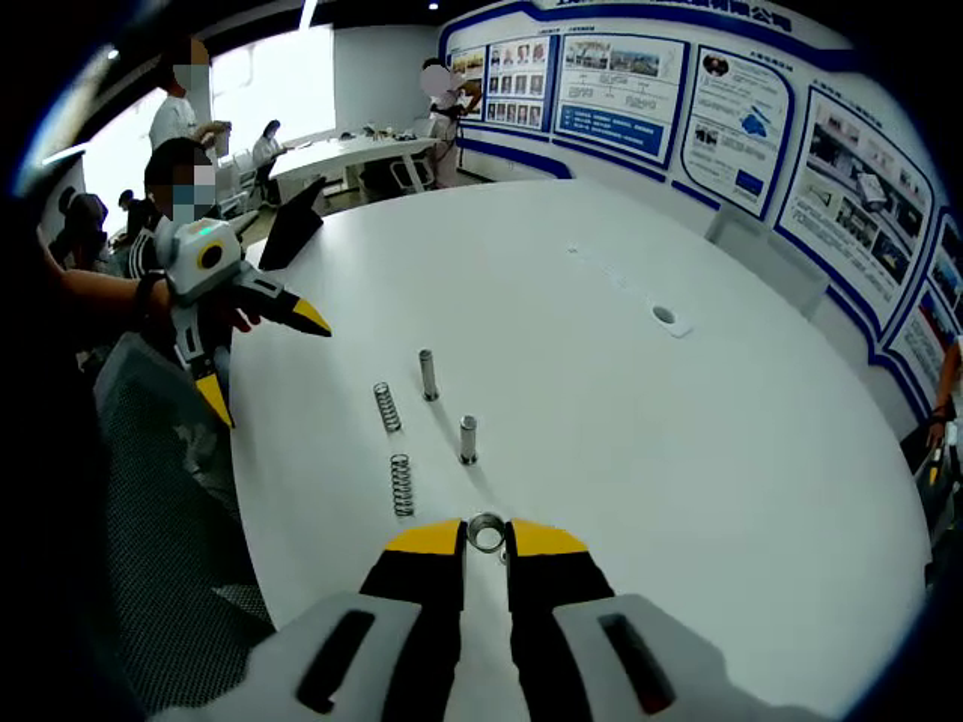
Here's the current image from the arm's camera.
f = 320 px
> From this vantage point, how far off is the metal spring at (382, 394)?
302 millimetres.
